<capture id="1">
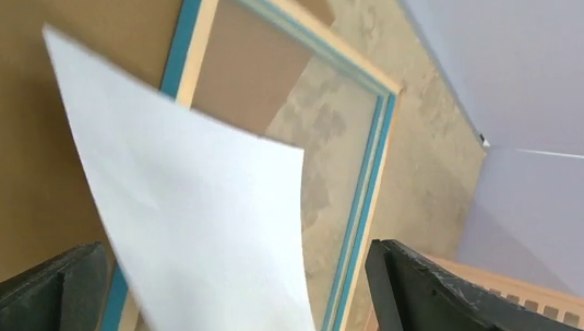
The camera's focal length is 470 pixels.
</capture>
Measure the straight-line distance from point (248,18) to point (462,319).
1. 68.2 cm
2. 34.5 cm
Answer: 2. 34.5 cm
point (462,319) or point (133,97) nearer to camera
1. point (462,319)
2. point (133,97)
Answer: 1. point (462,319)
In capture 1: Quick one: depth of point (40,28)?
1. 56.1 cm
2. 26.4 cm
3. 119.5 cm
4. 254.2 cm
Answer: 2. 26.4 cm
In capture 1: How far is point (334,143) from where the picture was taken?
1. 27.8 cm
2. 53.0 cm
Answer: 2. 53.0 cm
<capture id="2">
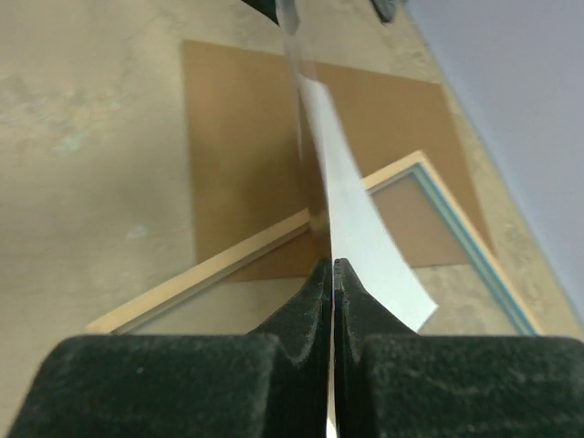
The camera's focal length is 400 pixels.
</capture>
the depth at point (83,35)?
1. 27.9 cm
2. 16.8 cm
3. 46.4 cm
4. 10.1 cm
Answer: 3. 46.4 cm
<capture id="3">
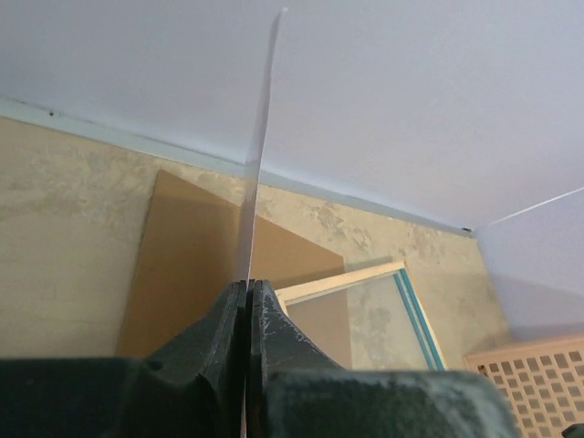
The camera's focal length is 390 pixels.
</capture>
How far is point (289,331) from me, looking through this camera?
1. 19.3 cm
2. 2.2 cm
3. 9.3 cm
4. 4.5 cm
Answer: 3. 9.3 cm
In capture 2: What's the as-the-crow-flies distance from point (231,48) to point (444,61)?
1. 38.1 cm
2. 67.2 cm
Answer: 1. 38.1 cm
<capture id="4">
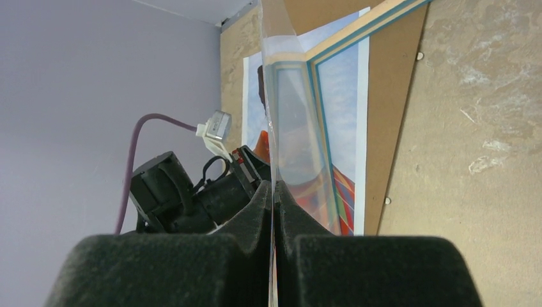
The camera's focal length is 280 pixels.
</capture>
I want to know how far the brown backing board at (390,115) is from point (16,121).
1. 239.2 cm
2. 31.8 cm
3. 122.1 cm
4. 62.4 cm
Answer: 4. 62.4 cm
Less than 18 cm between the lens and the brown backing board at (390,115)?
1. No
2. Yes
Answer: 1. No
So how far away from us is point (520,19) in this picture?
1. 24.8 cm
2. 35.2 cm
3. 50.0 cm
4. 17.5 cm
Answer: 1. 24.8 cm
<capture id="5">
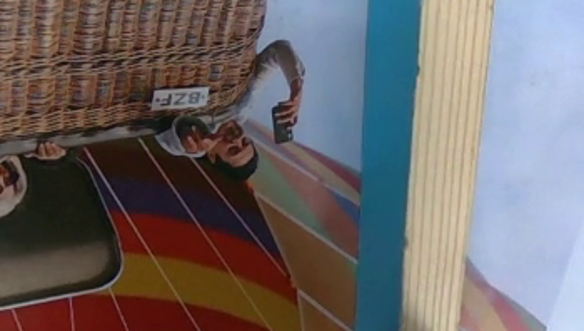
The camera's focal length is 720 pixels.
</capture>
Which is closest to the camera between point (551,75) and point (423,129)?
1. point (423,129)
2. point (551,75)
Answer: 1. point (423,129)
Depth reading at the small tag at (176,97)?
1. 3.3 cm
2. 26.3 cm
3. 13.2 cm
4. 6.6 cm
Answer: 3. 13.2 cm
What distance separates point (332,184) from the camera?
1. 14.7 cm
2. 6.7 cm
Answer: 1. 14.7 cm
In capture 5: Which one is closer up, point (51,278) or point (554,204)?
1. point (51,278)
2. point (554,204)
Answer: 1. point (51,278)
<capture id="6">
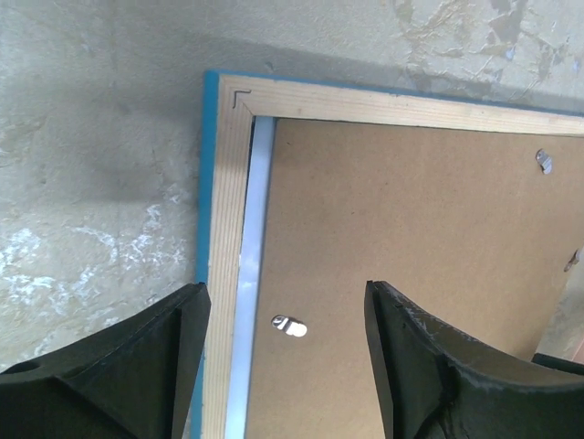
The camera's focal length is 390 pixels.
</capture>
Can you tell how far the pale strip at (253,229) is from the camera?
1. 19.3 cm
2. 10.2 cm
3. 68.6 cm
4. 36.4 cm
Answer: 1. 19.3 cm
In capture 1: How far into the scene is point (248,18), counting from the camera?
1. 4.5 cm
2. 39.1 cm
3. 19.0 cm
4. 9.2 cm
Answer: 2. 39.1 cm
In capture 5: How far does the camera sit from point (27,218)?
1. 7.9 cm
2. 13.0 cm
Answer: 2. 13.0 cm
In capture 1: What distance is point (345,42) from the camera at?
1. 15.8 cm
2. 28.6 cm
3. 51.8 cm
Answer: 3. 51.8 cm
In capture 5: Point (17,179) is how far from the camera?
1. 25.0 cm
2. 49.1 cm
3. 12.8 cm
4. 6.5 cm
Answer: 3. 12.8 cm
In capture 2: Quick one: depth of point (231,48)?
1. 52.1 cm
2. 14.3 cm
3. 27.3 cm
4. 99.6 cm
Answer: 1. 52.1 cm
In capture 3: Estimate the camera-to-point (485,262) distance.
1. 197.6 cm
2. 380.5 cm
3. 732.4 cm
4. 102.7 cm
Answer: 4. 102.7 cm
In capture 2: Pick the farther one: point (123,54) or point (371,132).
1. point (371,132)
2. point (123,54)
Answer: 1. point (371,132)
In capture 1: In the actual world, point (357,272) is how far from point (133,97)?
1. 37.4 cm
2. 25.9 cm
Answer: 1. 37.4 cm
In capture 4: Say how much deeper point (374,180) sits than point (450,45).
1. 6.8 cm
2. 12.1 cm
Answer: 1. 6.8 cm
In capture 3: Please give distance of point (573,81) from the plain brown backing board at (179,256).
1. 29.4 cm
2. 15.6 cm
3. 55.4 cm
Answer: 3. 55.4 cm
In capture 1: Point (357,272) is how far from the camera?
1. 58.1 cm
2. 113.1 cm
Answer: 1. 58.1 cm
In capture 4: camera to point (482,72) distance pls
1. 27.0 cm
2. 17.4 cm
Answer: 1. 27.0 cm
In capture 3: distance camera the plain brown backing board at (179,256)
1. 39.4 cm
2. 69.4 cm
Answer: 1. 39.4 cm
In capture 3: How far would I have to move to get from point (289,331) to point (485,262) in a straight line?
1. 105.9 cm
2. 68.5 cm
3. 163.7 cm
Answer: 1. 105.9 cm
